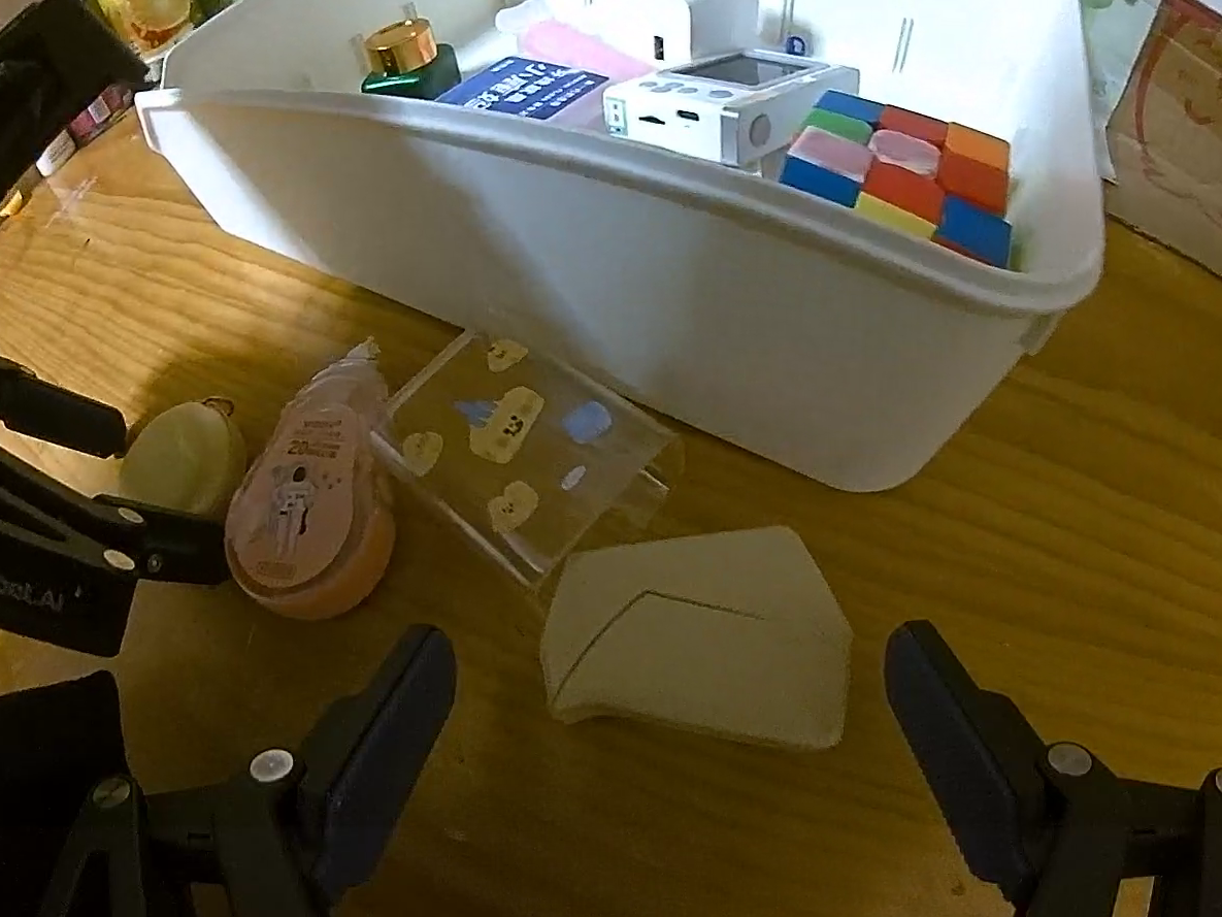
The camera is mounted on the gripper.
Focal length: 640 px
**Sweeping your eyes across the image from left to right, which do you reach first, the beige folded pouch or the colour cube at (901, 174)?
(a) the beige folded pouch
(b) the colour cube**
a

**After spinning the image half a turn, is the colour cube at (901, 174) on the right-hand side?
(a) yes
(b) no**
b

**With a gradient filter shading the lower part of the frame, which of the beige folded pouch or the colour cube at (901, 174) receives heavier shading?
(a) the colour cube
(b) the beige folded pouch**
b

